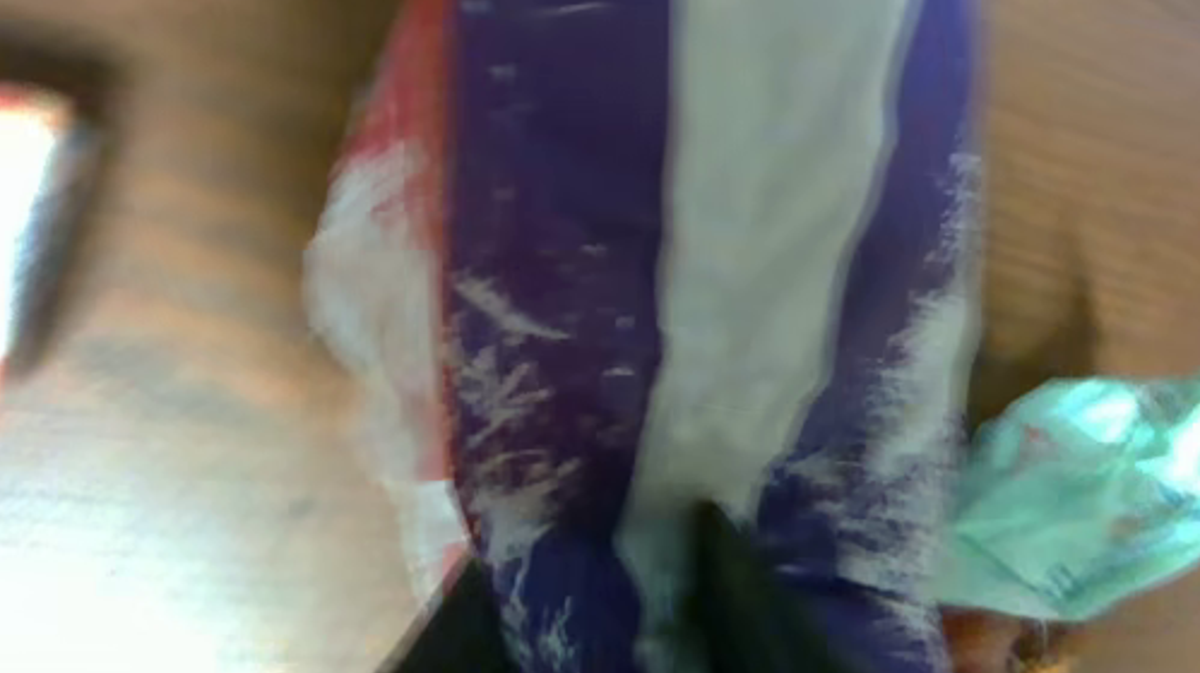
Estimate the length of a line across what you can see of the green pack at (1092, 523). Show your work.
True size ≈ 6.4 cm
Edges: (1080, 381), (1101, 611)
Size in pixels = √((1101 − 1080)² + (611 − 381)²) = 231 px
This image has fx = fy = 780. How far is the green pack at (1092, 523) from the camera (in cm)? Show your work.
Depth = focal length × true size ÷ size in pixels = 780 × 6.4 ÷ 231 = 21.6 cm
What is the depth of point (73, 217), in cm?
15.0
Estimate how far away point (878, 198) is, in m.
0.103
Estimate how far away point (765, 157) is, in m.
0.097
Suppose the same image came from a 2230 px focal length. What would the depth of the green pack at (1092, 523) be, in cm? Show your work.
Depth = focal length × true size ÷ size in pixels = 2230 × 6.4 ÷ 231 = 61.8 cm
